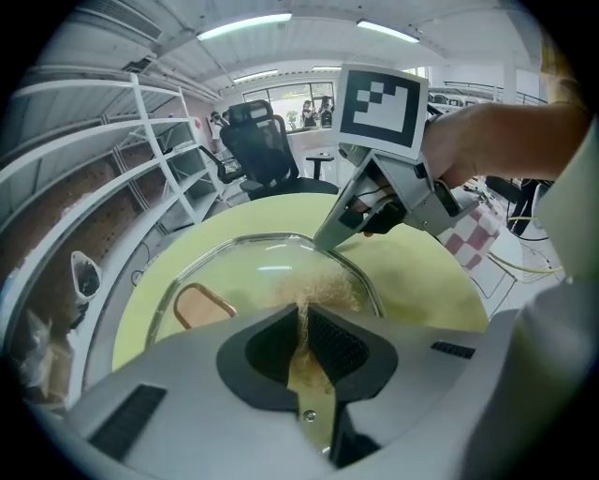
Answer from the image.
Is point column 385, row 120 nearer the camera than point column 198, row 166 is?
Answer: Yep
depth of point column 305, row 132 relative to point column 389, row 267, how much more
Give it in cm.
Answer: 119.8cm
Which sits in front relative to the camera, point column 230, row 223 or point column 235, row 296?
Answer: Point column 235, row 296
What depth does the camera see point column 289, row 217 at, in cm?
Answer: 28.3cm
What is the distance between point column 389, row 267 and point column 230, row 223, measured point to point, in cm?
Answer: 31.2cm
Compute the norm of the vector from point column 235, row 296 to point column 289, row 217. Give it in cm.
Answer: 17.6cm
